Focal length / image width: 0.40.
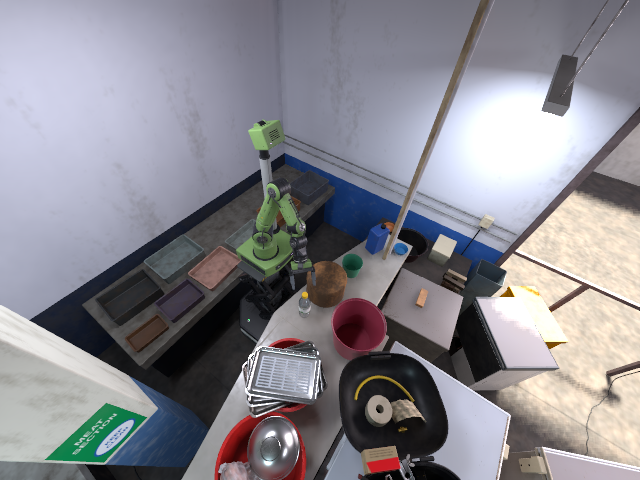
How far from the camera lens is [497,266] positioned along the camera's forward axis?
6.983ft

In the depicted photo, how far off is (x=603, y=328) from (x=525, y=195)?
1790 mm

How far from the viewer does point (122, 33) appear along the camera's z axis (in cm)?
129.8

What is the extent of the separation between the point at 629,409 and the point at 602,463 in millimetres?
1520

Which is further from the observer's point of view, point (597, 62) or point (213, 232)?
point (213, 232)

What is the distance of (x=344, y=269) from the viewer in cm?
165.6

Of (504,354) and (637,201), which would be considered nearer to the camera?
(504,354)

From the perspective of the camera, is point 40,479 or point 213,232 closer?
point 40,479

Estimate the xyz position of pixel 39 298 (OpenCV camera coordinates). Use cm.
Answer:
(-160.2, 33.4, 154.1)

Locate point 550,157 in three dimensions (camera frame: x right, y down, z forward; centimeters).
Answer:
(132.4, -47.4, 154.9)

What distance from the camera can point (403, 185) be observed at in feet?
7.247

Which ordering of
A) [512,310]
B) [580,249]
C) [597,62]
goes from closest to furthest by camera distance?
[597,62] → [512,310] → [580,249]

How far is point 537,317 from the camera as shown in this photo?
1.901m

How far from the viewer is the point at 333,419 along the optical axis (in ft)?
3.960

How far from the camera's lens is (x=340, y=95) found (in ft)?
6.772

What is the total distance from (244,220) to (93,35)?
4.519 feet

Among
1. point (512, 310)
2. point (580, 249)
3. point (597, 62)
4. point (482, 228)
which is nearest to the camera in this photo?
point (597, 62)

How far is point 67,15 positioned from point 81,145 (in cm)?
54.2

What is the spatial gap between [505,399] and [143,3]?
332.4cm

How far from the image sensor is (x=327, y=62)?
1966 millimetres

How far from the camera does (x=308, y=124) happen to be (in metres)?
2.410

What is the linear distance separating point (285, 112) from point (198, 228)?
130.2 cm

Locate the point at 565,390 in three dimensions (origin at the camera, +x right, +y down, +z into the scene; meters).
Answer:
(1.897, 1.163, 2.084)
